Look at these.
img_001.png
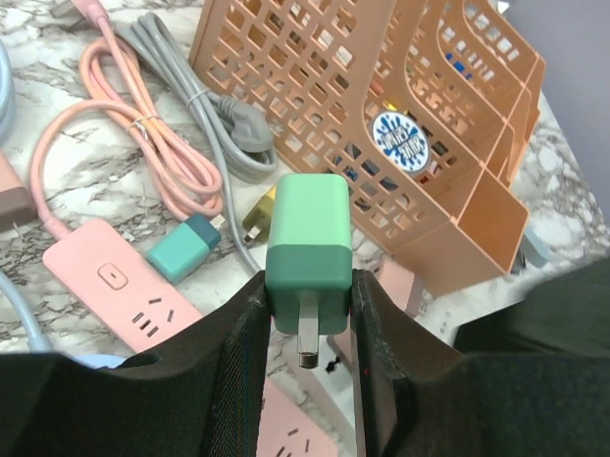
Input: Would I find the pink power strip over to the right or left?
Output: left
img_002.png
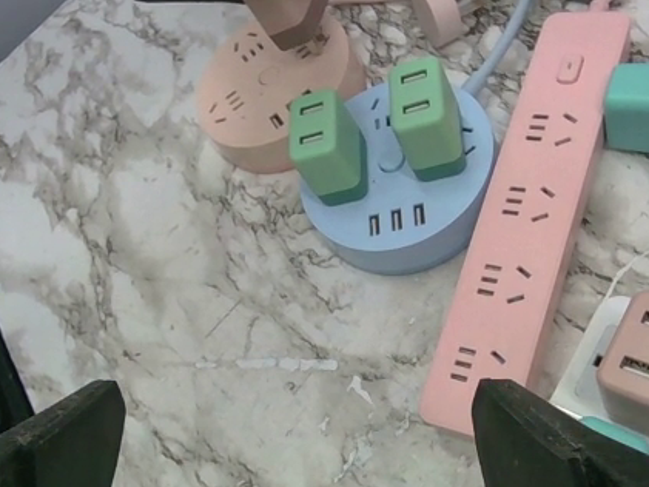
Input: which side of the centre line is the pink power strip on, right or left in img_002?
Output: right
